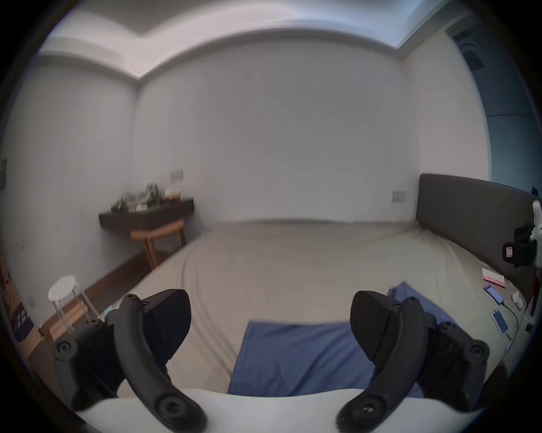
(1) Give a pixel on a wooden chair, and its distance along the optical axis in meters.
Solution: (158,236), 0.891 m
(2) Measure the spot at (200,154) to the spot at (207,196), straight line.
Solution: 0.412 m or so.
